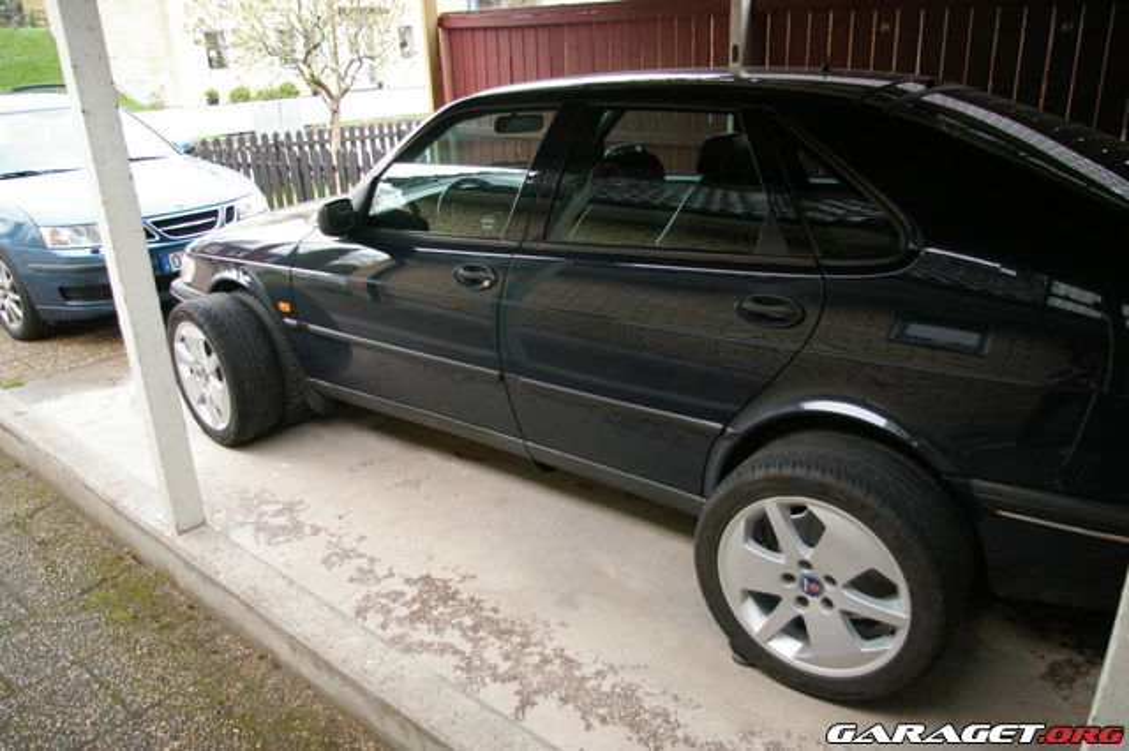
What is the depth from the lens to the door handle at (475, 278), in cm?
269.8
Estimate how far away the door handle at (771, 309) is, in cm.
210.8
